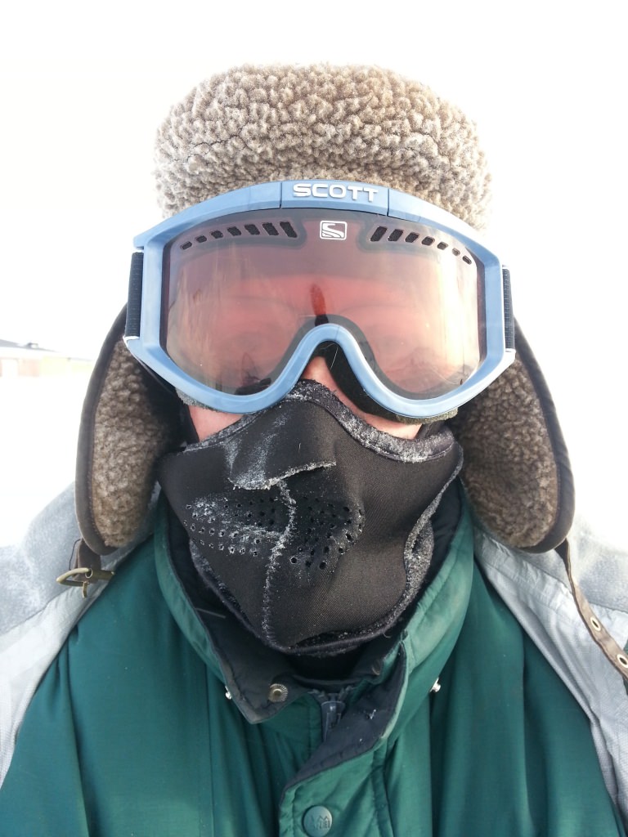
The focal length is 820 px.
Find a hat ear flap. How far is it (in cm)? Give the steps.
Location: (120, 445)
Edges: (105, 553), (124, 309)
Size in the image = √((124 - 105)² + (553 - 309)²) = 245 px
Actual size ≈ 13.0 cm
Distance from the camera = focal length · actual size / size in the image = 820 · 13.0 / 245 = 43.5 cm
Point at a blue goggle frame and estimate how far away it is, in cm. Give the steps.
Location: (322, 334)
Edges: (132, 287), (510, 307)
Size in the image = √((510 - 132)² + (307 - 287)²) = 379 px
Actual size ≈ 18.4 cm
Distance from the camera = focal length · actual size / size in the image = 820 · 18.4 / 379 = 39.8 cm
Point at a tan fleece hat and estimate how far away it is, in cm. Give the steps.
Location: (321, 148)
Edges: (257, 68), (502, 539)
Size in the image = √((502 - 257)² + (539 - 68)²) = 531 px
Actual size ≈ 26.4 cm
Distance from the camera = focal length · actual size / size in the image = 820 · 26.4 / 531 = 40.8 cm
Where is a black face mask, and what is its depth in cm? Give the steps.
Location: (312, 519)
Edges: (169, 501), (430, 534)
Size in the image = √((430 - 169)² + (534 - 501)²) = 263 px
Actual size ≈ 11.9 cm
Distance from the camera = focal length · actual size / size in the image = 820 · 11.9 / 263 = 37.1 cm
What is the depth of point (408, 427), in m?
0.405
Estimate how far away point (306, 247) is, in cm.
38.5
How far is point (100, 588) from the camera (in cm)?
43.2
